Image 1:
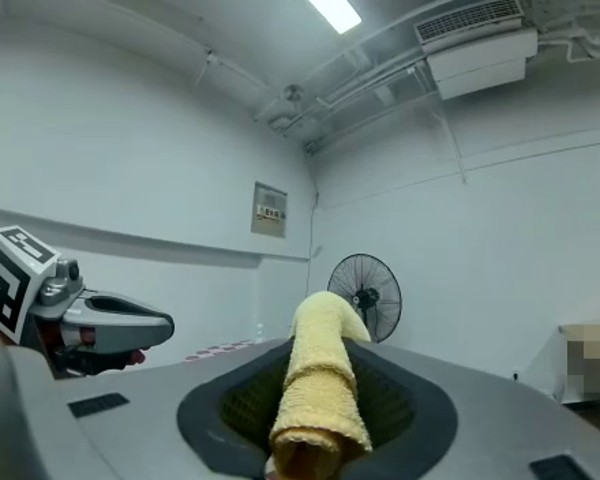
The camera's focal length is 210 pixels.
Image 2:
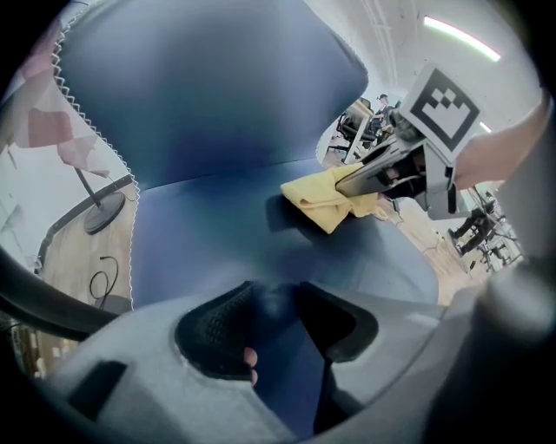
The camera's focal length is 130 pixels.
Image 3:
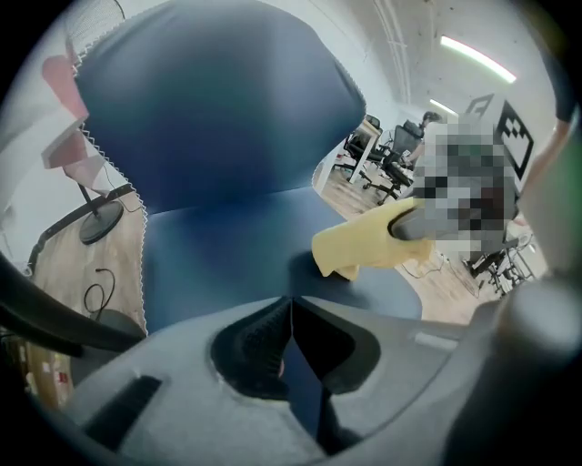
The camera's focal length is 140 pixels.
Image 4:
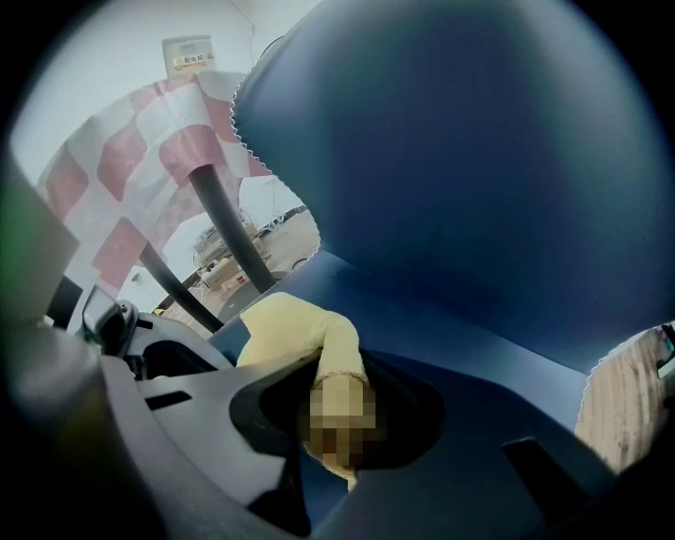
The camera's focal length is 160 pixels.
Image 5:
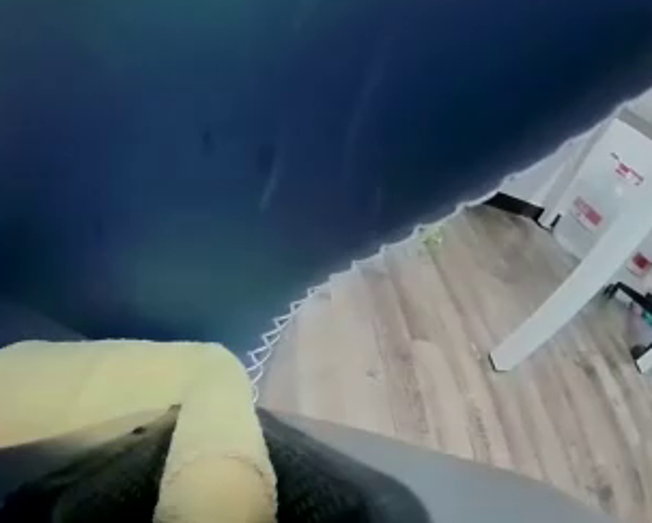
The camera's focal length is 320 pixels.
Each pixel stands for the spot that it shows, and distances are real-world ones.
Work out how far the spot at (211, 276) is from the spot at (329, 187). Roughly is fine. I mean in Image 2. It's about 0.2 m.
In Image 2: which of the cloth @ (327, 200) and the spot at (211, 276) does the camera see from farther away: The cloth @ (327, 200) is the farther one.
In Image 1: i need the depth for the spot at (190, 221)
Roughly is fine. Somewhere near 1.6 m.
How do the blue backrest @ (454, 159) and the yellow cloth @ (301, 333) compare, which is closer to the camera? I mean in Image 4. Pretty sure it's the blue backrest.
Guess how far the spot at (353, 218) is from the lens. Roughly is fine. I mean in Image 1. Roughly 2.2 m.
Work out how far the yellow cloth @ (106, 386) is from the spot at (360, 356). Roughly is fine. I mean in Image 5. Straight line: 0.7 m.
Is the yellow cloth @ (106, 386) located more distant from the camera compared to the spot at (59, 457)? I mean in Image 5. Yes.
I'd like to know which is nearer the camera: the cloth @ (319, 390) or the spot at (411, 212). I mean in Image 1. Going with the cloth @ (319, 390).
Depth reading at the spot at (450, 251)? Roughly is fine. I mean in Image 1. 1.5 m.
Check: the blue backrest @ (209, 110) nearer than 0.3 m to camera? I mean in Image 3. Yes.
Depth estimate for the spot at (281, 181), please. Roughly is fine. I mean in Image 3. About 0.3 m from the camera.
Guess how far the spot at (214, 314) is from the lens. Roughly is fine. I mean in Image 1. Depth: 1.7 m.
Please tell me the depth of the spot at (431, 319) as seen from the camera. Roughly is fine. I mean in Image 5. 1.0 m.
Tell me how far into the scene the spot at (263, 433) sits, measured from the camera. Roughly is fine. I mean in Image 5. That's 0.1 m.
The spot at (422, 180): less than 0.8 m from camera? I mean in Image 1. No.
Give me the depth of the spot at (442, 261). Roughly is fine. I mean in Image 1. Estimated at 1.5 m.
